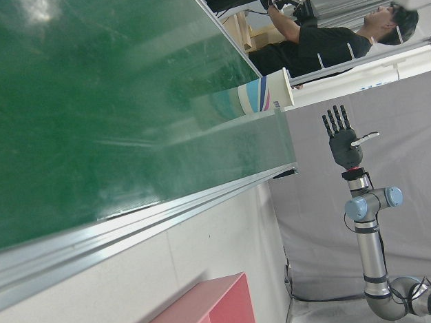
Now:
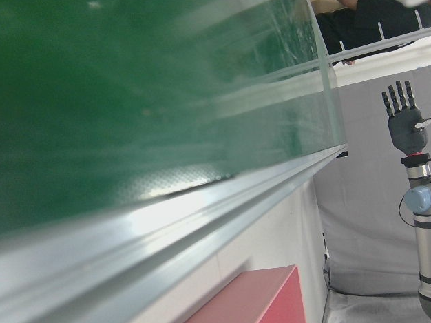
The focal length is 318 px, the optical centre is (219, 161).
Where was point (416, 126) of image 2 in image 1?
[352, 144]
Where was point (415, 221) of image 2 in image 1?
[356, 228]
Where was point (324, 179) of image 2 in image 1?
[281, 195]
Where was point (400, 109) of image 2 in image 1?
[338, 130]
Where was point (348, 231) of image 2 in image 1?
[305, 242]
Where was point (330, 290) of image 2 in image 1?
[293, 298]
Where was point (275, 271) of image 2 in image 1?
[226, 279]
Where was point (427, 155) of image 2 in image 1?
[362, 169]
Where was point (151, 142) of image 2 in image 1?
[99, 195]
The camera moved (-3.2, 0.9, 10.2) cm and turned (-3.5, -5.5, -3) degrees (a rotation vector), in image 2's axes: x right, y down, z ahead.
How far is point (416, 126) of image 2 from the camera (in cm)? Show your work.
Match in image 1: (352, 144)
Lens distortion: small
With the camera's turn undone = (352, 144) rotated by (3.5, 5.5, 3) degrees = (391, 131)
Disparity in x = 391 − 416 = -25 px
Pixels from centre = 391 − 219 = 172 px
Depth = (focal length × move right − pixels from centre × move ahead) ÷ disparity = (318 × (-3.2) − 172 × 10.2) ÷ (-25) = (-1017.6 − 1754.4) ÷ (-25) = -2772 ÷ (-25) = 110.9 cm
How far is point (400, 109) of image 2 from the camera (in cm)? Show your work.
Match in image 1: (338, 130)
Lens distortion: small
With the camera's turn undone = (338, 130) rotated by (3.5, 5.5, 3) degrees = (377, 116)
Disparity in x = 377 − 400 = -23 px
Pixels from centre = 377 − 219 = 158 px
Depth = (focal length × move right − pixels from centre × move ahead) ÷ disparity = (318 × (-3.2) − 158 × 10.2) ÷ (-23) = (-1017.6 − 1611.6) ÷ (-23) = -2629.2 ÷ (-23) = 114.3 cm
